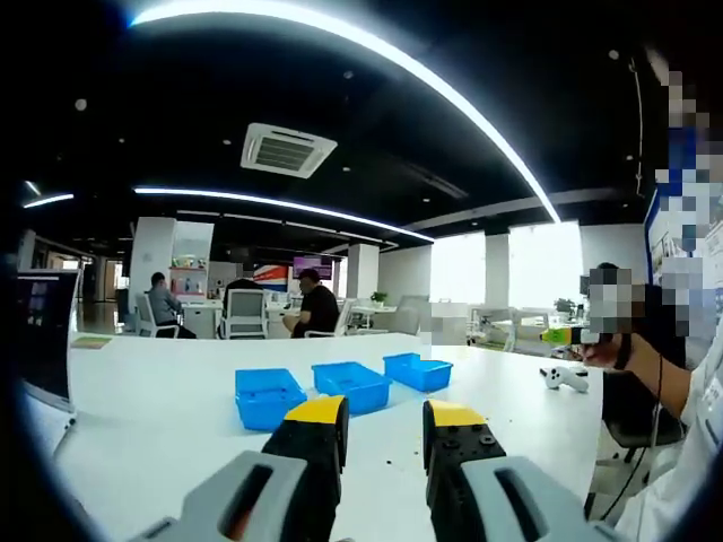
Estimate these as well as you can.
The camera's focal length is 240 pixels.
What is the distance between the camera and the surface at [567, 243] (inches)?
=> 140.2 in
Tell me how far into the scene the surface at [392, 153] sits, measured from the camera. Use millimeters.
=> 2587 mm
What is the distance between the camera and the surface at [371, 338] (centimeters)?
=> 126.9 cm
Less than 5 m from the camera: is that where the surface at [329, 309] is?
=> yep
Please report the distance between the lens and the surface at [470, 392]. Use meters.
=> 0.525 m
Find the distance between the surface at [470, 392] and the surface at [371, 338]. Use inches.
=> 31.2 in
